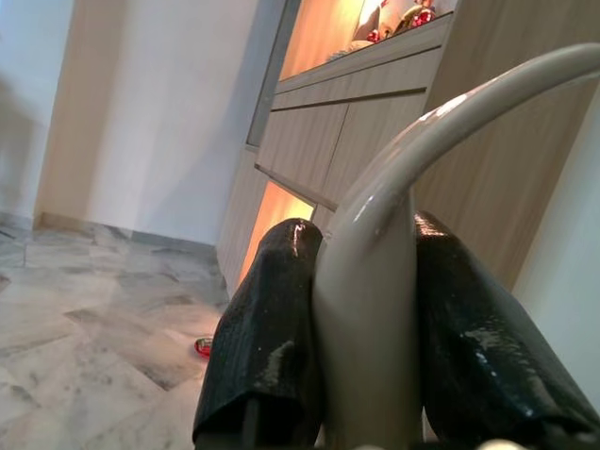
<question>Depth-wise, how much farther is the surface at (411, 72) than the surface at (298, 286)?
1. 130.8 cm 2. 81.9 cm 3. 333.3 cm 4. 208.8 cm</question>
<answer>2</answer>
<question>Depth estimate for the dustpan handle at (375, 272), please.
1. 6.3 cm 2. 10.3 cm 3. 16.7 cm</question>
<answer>1</answer>
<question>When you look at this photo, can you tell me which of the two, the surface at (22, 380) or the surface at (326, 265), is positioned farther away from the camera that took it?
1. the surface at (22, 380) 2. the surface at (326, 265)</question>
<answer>1</answer>
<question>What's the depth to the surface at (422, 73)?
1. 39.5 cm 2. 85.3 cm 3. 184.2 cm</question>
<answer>2</answer>
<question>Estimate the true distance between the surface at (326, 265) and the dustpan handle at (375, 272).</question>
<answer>0.9 cm.</answer>
